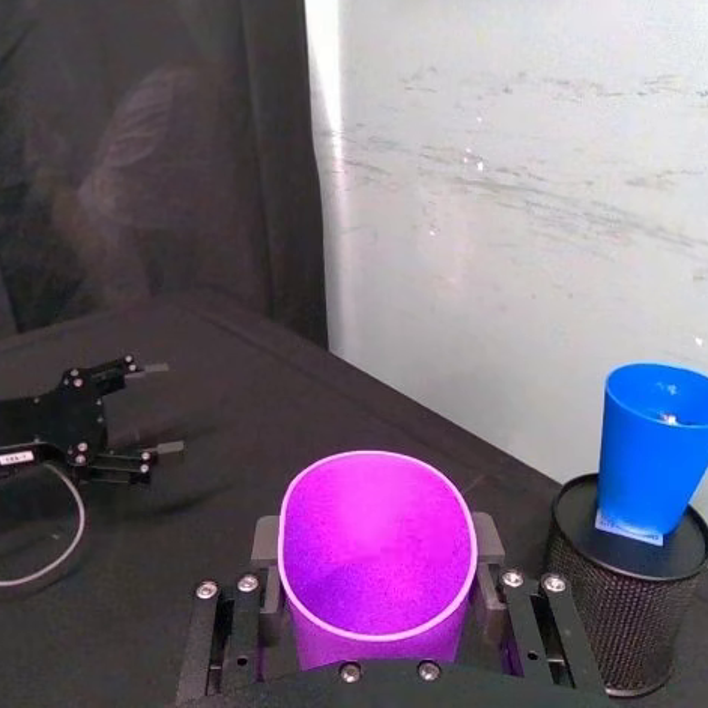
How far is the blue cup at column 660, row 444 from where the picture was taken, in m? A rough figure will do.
It's roughly 0.29 m from the lens.

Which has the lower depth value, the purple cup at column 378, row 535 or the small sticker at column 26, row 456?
That would be the purple cup.

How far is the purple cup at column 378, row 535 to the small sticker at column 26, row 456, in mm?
Somewhere around 323 mm.

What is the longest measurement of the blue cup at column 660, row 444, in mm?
Roughly 95 mm.

